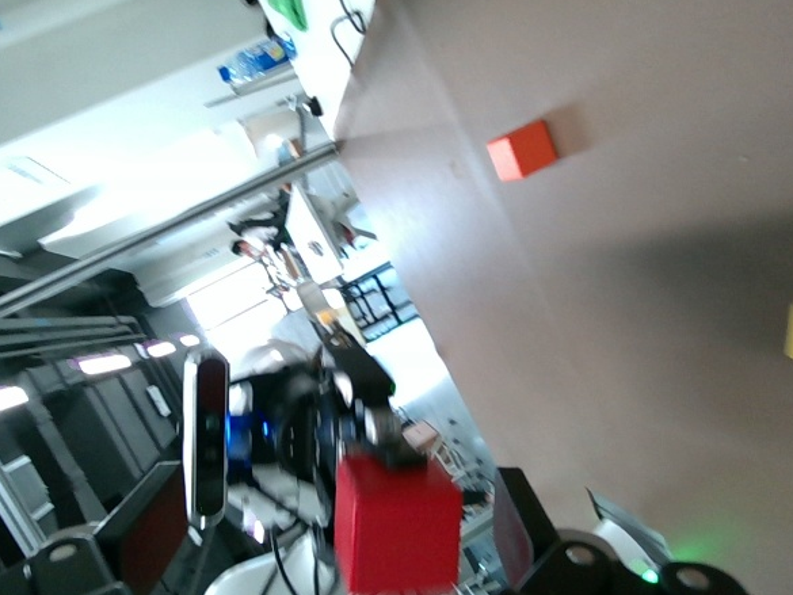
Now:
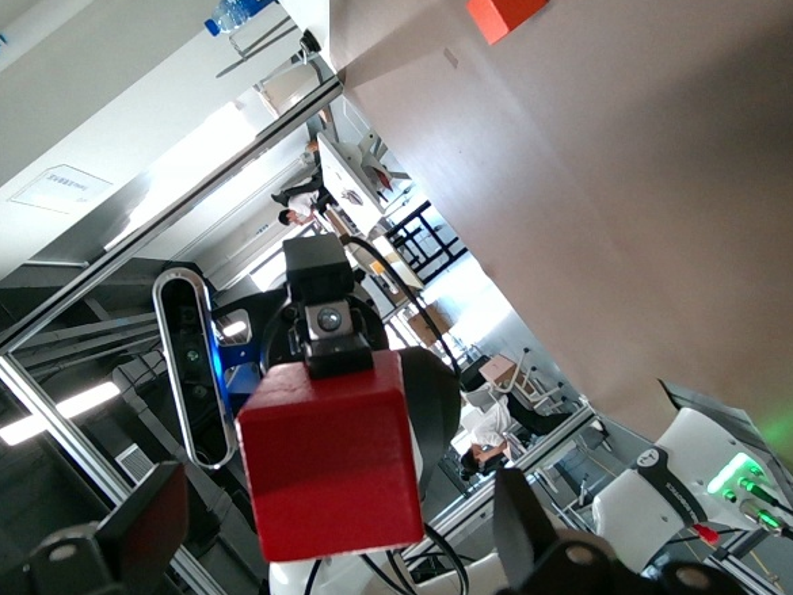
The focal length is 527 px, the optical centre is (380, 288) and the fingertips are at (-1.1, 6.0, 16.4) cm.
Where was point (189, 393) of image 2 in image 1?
[203, 456]
